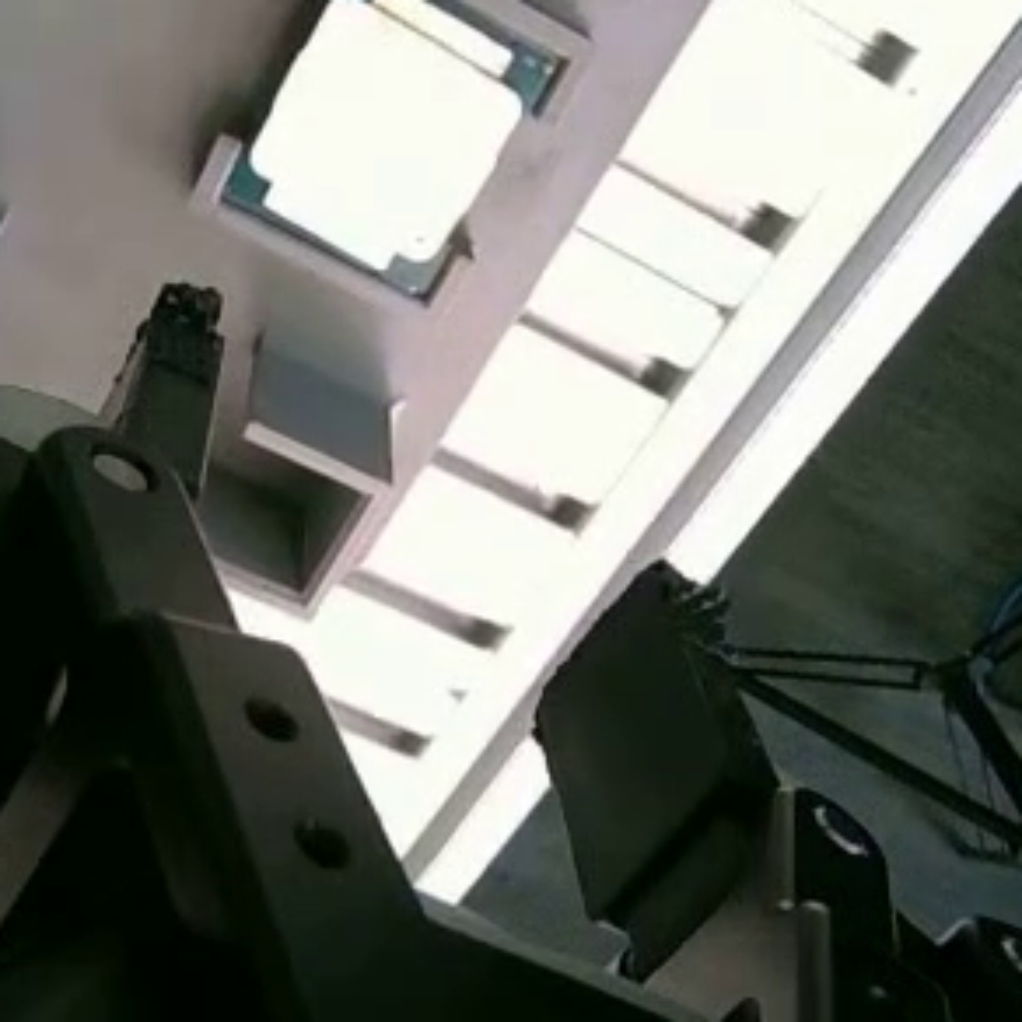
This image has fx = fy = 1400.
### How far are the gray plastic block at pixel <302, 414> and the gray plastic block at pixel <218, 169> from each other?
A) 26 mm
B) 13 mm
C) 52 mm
C

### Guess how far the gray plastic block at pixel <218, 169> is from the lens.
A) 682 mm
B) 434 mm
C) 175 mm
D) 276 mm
D

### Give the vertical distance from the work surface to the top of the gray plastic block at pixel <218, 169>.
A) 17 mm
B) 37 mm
A

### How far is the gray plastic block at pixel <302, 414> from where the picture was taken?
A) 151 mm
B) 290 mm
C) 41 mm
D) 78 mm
B

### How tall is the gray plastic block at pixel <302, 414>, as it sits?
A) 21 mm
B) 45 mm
B

